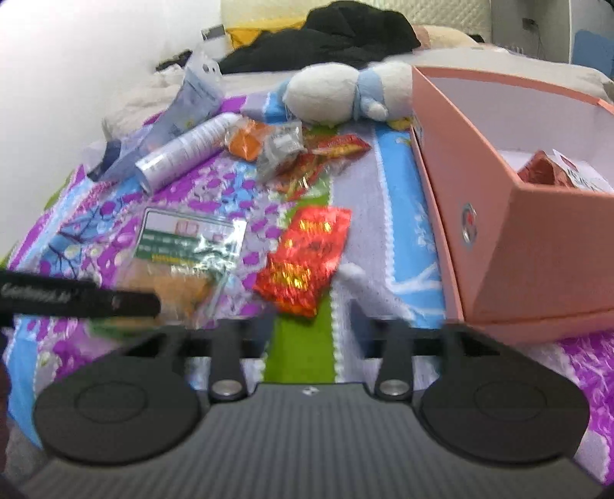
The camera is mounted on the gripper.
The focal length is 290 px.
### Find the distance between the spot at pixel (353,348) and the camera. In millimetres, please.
169

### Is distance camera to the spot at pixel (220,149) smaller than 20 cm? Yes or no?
No.

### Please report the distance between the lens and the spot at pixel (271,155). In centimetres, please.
32.8

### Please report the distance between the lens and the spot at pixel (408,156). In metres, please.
0.336

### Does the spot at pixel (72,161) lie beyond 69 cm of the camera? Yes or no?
Yes.

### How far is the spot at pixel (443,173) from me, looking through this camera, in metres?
0.199

